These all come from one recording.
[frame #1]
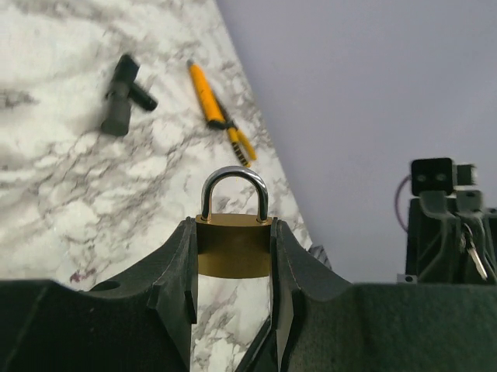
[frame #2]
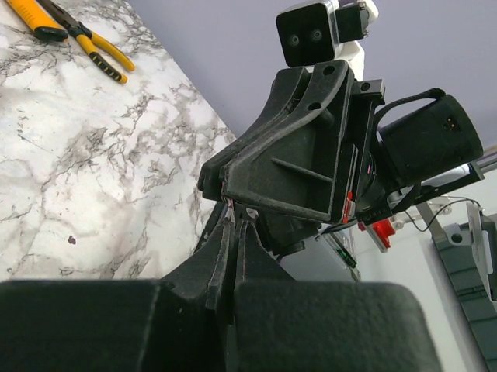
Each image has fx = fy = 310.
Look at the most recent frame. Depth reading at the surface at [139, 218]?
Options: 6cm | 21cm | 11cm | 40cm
40cm
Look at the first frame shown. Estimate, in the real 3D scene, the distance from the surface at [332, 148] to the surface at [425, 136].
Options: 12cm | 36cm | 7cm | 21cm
21cm
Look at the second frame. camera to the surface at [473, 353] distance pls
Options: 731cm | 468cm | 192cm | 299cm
192cm
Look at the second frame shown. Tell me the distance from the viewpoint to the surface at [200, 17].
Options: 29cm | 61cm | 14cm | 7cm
61cm
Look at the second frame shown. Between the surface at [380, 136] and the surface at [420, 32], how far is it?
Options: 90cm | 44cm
44cm
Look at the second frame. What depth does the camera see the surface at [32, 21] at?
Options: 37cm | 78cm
37cm
